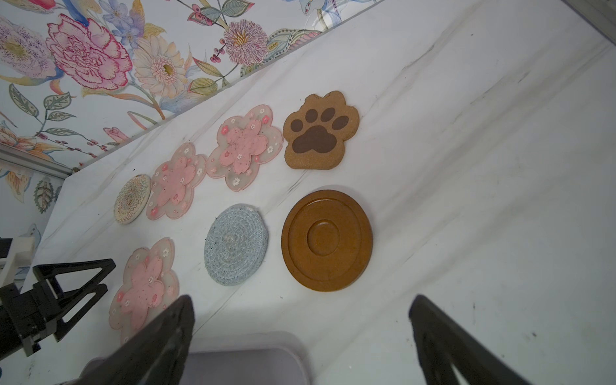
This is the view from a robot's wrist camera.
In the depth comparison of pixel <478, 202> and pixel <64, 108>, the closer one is pixel <478, 202>.
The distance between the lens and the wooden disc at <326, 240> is 260 mm.
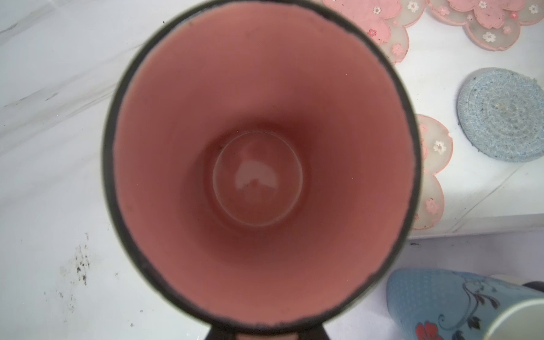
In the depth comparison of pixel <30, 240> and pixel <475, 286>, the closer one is pixel <475, 286>.
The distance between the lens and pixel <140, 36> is 247 mm.
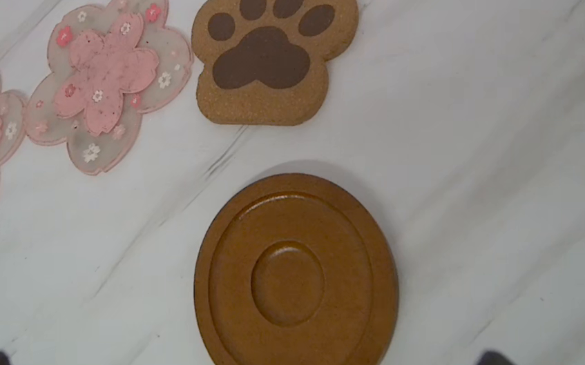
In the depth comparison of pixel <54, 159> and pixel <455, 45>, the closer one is pixel <455, 45>.
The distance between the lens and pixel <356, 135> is 270 mm.
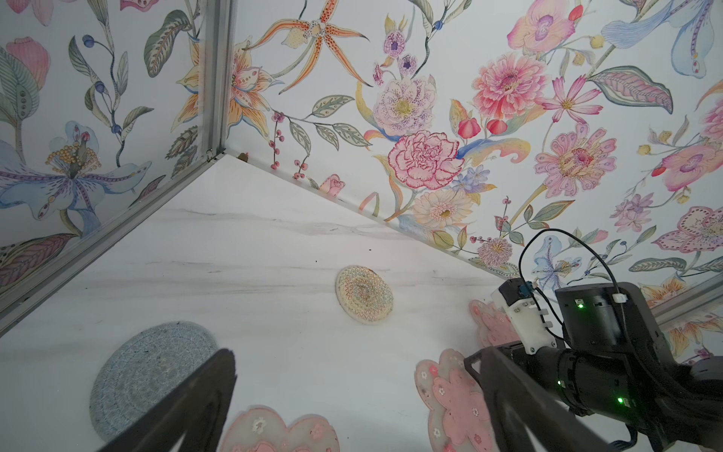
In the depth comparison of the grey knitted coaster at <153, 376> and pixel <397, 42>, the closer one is the grey knitted coaster at <153, 376>.
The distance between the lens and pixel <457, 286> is 554 mm.
